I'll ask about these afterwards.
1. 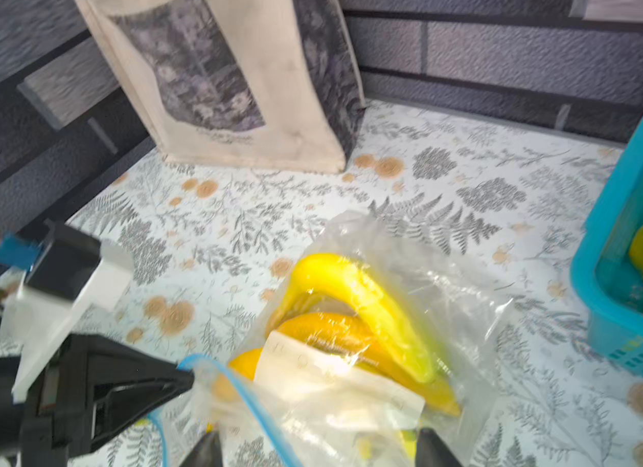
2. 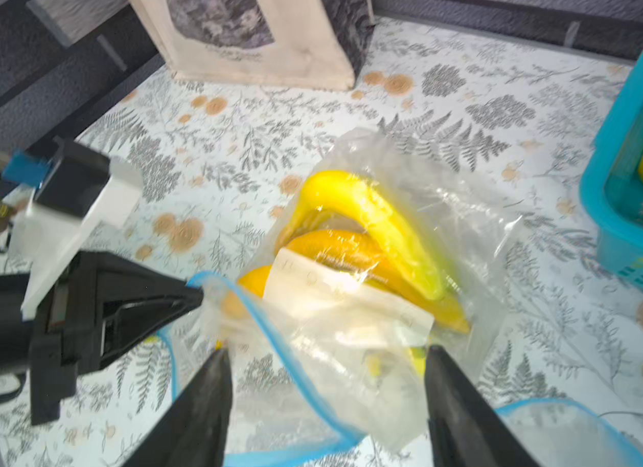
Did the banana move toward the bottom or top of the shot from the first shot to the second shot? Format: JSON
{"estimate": "top"}
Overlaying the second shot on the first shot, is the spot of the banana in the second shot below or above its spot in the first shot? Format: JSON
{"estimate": "above"}
